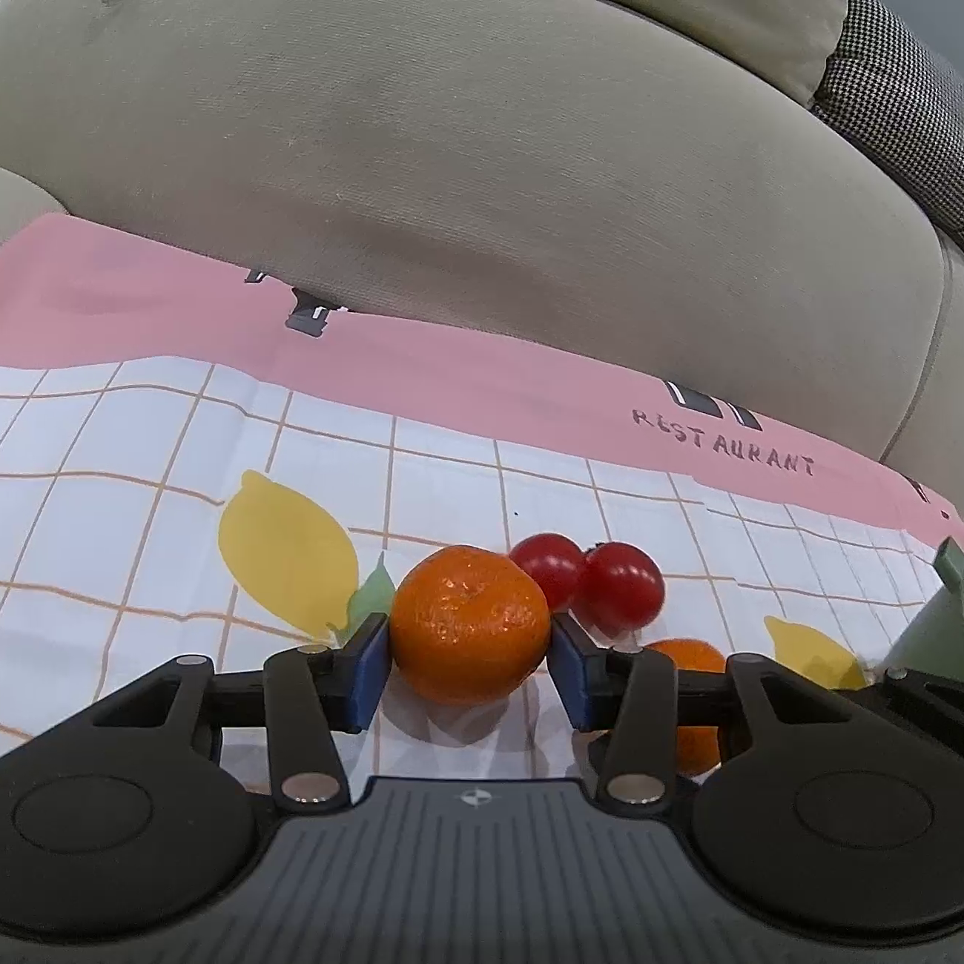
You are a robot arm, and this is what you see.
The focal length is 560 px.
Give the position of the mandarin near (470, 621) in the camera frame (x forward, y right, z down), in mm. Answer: (131, -1, 30)
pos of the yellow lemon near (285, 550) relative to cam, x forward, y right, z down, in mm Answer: (183, -66, 19)
